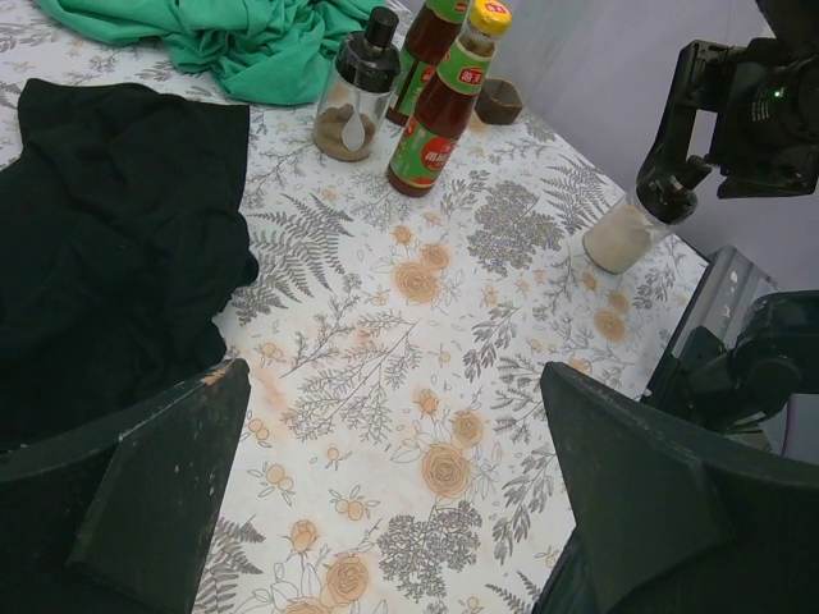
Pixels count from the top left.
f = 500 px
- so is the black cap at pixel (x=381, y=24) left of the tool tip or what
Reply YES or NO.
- YES
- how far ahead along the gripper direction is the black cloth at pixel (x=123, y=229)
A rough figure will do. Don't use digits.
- sixteen centimetres
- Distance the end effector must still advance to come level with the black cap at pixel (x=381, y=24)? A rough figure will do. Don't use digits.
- thirty-seven centimetres
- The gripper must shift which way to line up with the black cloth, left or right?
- left
